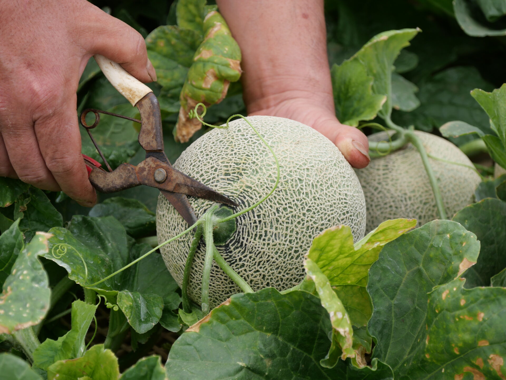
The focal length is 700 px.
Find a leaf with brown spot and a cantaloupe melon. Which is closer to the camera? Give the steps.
Leaf with brown spot: pixel (209, 72), depth: about 53.6 cm
Cantaloupe melon: pixel (273, 219), depth: about 44.8 cm
Depths: 44.8 < 53.6
Closer to the camera: cantaloupe melon
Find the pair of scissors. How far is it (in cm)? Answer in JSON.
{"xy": [152, 148], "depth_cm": 45.4}
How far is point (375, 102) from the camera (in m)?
0.570
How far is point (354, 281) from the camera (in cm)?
44.7
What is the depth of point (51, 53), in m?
0.441
